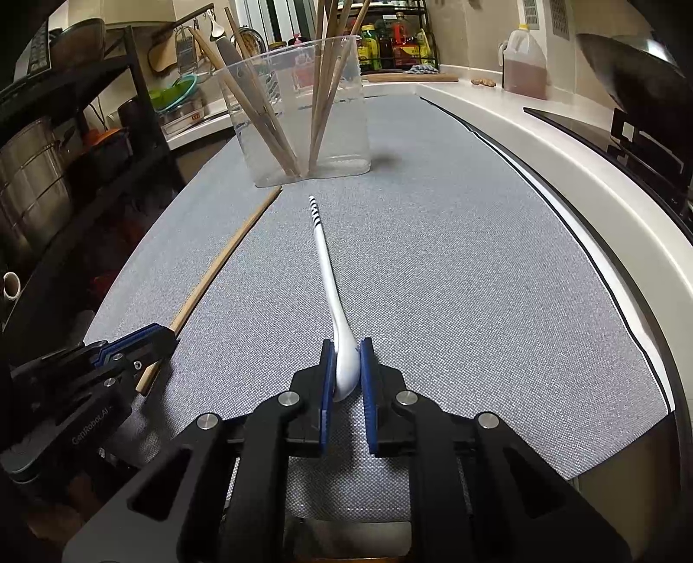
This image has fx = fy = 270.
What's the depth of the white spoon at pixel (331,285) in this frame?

159 mm

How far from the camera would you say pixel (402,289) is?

155 mm

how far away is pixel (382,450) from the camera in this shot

63 mm

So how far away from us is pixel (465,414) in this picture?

100 mm

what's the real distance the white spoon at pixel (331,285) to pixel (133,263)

251 mm

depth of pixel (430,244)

178 mm

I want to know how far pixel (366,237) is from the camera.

193 mm

